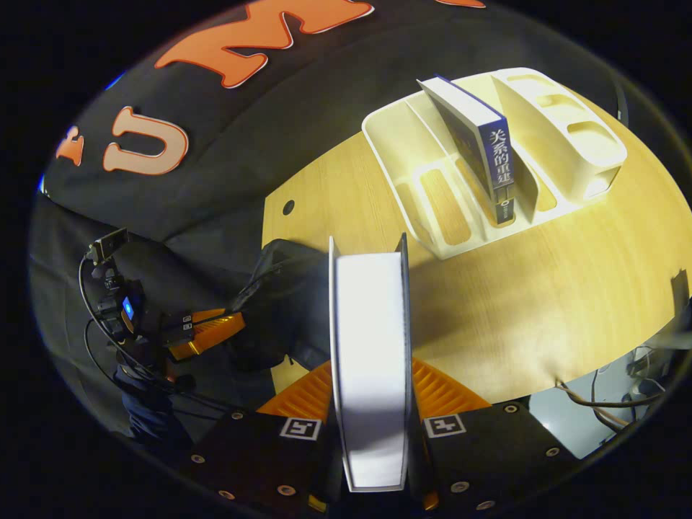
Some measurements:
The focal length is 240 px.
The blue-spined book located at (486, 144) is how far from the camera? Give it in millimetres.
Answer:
154 mm.
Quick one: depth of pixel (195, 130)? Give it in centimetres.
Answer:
40 cm.
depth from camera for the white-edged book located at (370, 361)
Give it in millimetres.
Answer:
100 mm.
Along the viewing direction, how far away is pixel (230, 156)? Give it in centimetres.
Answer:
54 cm.
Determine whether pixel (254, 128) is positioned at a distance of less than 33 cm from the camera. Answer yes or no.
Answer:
No.
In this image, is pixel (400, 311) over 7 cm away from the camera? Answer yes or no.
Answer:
Yes.
